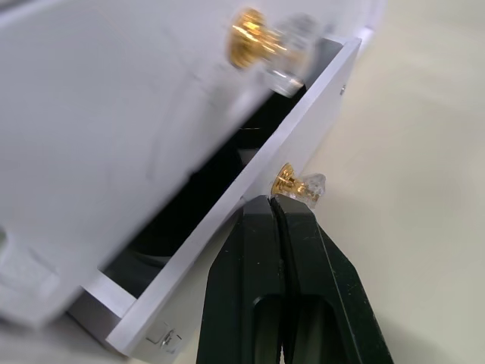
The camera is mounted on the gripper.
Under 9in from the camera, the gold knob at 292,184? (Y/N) Y.
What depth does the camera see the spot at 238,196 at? 3.3in.
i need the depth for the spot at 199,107 3.3in.
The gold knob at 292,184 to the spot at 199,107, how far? 1.8in.
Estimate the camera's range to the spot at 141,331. 2.8in.
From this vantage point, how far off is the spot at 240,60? 3.3in.
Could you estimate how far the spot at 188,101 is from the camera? 3.1in.
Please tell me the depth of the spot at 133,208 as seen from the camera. 3.0in.
